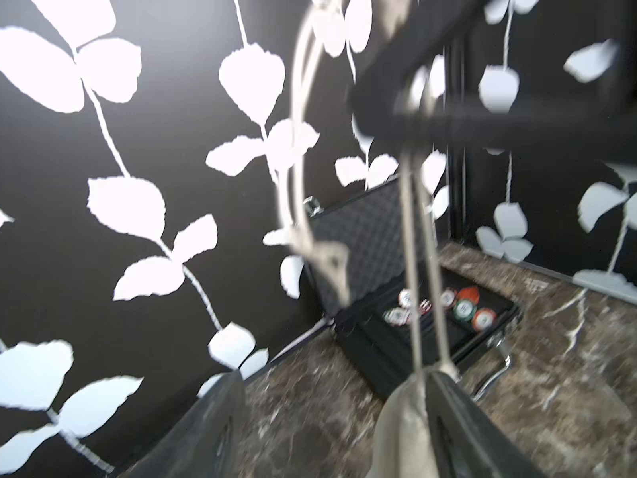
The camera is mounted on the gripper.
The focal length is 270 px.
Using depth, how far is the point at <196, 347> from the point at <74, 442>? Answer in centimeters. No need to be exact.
Roughly 20 cm in a straight line.
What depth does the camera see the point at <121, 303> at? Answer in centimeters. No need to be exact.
The camera is 42 cm from the point at <121, 303>.
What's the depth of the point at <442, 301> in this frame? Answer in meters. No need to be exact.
Looks like 0.54 m.
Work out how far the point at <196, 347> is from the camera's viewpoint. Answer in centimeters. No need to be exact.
It's 50 cm away.
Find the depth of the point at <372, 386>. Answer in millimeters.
Estimated at 435 mm.
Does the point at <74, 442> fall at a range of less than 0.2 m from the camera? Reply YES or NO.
NO.
